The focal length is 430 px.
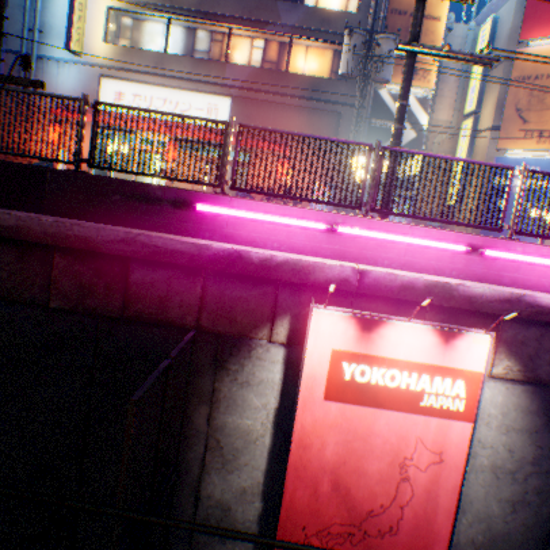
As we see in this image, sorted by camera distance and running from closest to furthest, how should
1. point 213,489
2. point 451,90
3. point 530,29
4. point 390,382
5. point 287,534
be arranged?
point 390,382
point 287,534
point 213,489
point 530,29
point 451,90

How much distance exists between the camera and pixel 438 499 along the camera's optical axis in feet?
21.9

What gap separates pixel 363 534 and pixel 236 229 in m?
5.15

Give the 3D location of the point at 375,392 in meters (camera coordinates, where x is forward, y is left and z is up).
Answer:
(6.47, -1.51, -1.72)

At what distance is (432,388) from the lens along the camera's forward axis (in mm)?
6395

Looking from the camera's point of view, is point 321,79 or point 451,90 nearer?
point 321,79

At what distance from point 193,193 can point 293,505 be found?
5148 millimetres

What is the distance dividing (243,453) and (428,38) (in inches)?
737

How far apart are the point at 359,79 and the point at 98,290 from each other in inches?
542

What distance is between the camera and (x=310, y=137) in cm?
735

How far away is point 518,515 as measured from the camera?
24.2 ft

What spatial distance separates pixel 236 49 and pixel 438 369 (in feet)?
61.8

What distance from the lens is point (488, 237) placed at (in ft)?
22.7

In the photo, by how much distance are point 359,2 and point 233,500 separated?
785 inches

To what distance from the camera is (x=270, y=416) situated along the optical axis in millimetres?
7385

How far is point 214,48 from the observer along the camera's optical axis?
66.2 ft

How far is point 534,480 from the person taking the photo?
7.24 m

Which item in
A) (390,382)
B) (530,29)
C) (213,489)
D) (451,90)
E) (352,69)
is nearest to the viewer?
(390,382)

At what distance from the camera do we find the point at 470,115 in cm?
2127

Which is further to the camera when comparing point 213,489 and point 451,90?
point 451,90

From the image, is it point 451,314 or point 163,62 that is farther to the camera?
point 163,62

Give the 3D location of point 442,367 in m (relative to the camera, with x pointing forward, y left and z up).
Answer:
(6.33, -2.47, -1.35)

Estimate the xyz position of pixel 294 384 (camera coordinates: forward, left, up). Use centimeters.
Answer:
(725, -34, -177)
